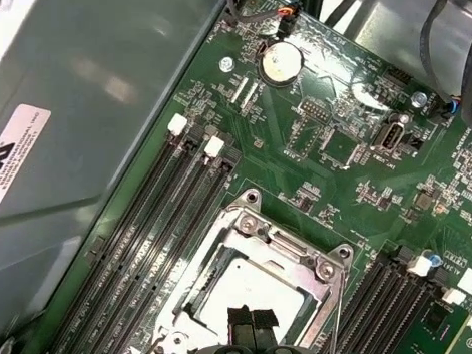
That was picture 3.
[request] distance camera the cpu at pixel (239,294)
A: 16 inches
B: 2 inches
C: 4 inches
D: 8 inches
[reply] D
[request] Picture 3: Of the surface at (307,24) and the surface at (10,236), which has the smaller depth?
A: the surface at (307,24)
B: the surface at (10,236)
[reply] B
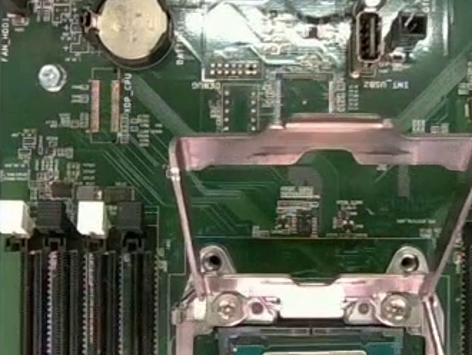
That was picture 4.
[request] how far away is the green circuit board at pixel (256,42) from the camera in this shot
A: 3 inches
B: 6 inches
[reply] B
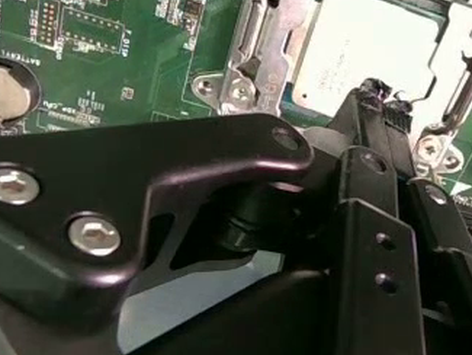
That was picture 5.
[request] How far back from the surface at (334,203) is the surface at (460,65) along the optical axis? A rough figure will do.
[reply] 3 inches
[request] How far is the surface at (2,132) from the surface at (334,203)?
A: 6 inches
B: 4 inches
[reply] A
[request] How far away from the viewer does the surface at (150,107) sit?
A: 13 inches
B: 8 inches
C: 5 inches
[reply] B
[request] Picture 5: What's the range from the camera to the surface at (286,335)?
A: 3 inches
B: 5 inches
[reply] A
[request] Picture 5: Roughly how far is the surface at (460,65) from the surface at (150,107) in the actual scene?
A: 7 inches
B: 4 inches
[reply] B
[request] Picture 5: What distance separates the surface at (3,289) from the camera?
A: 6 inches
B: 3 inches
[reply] B
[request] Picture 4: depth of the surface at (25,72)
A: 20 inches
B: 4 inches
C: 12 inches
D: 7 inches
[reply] D
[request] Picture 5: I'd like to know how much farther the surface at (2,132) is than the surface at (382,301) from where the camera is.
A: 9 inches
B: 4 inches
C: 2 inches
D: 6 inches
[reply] D
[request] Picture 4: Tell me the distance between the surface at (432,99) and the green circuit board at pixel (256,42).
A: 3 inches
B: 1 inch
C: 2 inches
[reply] C
